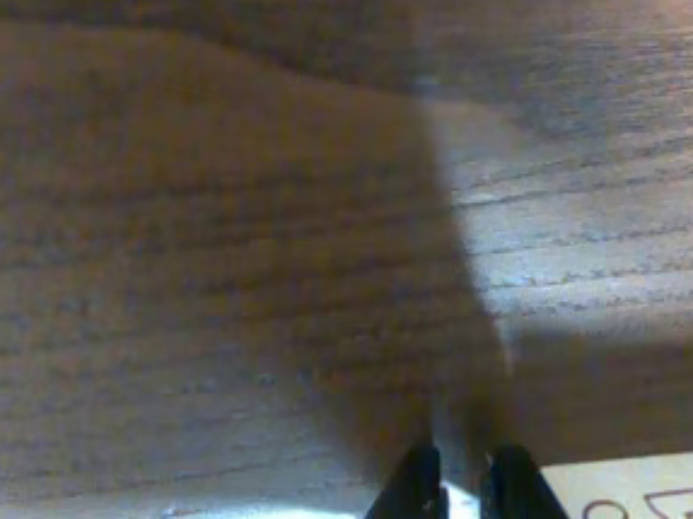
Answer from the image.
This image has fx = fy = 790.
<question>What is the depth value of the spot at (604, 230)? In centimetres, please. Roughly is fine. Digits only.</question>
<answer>9</answer>
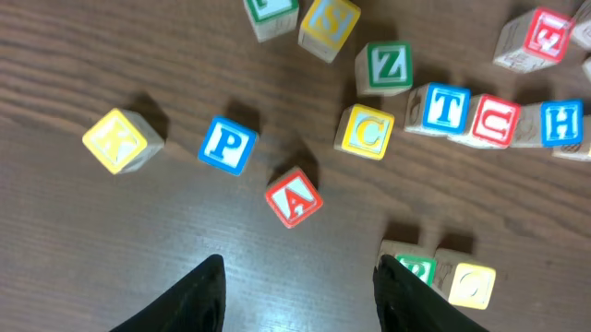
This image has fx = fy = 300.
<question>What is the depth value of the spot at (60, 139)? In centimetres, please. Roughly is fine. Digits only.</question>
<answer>21</answer>
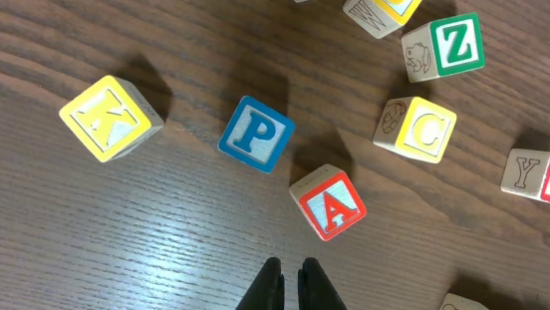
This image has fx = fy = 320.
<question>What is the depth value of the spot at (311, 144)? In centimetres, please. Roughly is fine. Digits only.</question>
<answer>20</answer>
